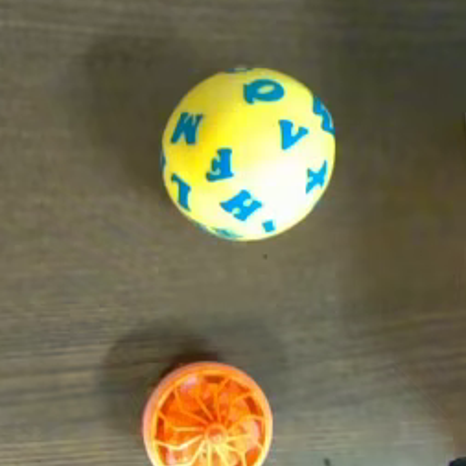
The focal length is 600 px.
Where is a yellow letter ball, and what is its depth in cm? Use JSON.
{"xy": [251, 126], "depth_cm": 20.5}
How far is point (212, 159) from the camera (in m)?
0.208
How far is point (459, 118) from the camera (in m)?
0.285
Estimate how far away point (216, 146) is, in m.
0.207
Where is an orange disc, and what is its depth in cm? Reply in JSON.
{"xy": [209, 417], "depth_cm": 23.3}
